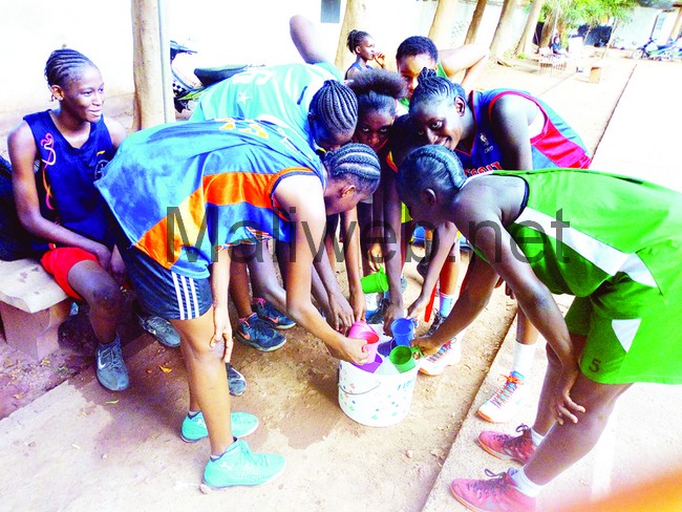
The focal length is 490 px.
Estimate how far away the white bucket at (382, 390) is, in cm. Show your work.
Opposite edges: (337, 393), (414, 393)
True span ≈ 33.1 cm
Apparent span = 414 - 337 = 77 px
Distance from the camera = focal length × true span / apparent span = 490 × 33.1 / 77 = 210.6 cm
